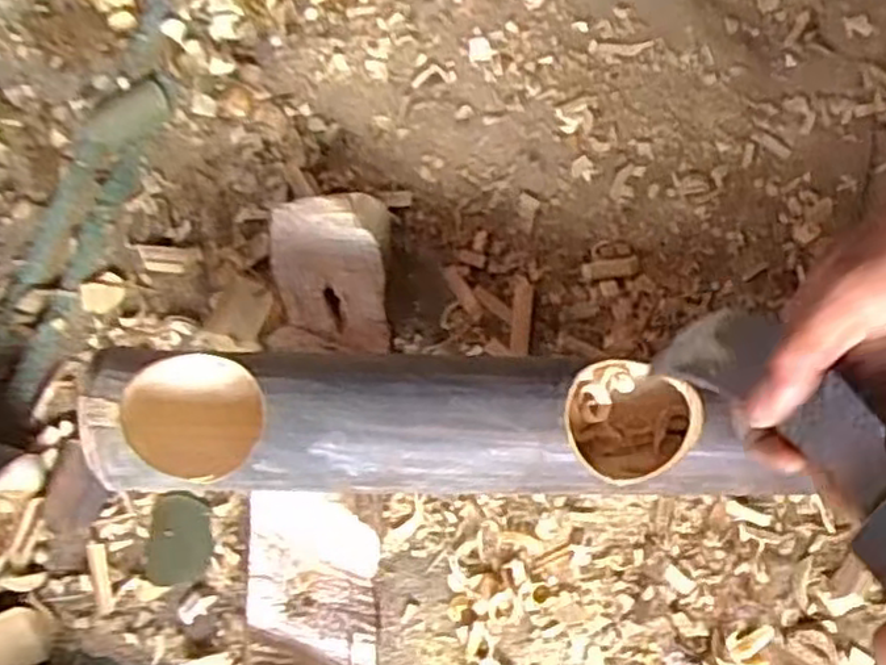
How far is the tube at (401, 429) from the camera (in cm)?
45.4
